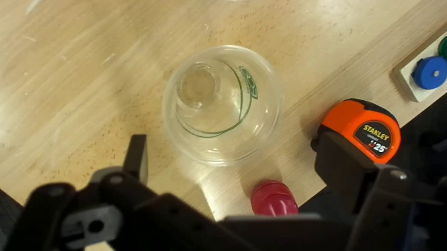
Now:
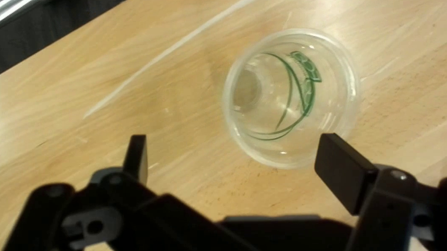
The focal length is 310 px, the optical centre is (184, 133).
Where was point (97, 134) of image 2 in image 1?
[45, 34]
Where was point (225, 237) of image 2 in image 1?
on the gripper
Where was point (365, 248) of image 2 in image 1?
on the gripper
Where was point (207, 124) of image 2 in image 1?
[153, 4]
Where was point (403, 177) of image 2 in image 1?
on the gripper
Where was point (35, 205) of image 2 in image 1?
on the gripper
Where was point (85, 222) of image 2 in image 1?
on the gripper
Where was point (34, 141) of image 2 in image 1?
out of view
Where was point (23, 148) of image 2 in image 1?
out of view
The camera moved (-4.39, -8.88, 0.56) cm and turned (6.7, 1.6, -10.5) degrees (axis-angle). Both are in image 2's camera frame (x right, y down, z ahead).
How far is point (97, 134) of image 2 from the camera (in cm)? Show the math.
In image 1: (45, 34)
Lens distortion: small
Without the rotation = (45, 34) rotated by (-6.7, -1.6, 10.5) degrees = (56, 48)
Disparity in y = 48 - 134 = -86 px
Pixels from centre = 48 - 133 = -85 px
Depth = (focal length * move down - pixels from centre * move ahead) / disparity = (310 * (-8.88) - (-85) * 0.56) / (-86) = (-2752.8 - (-47.6)) / (-86) = -2705.2 / (-86) = 31.5 cm
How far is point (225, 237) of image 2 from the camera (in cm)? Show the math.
In image 1: it moves with the camera, so can't triangulate
Depth ≈ 7.7 cm
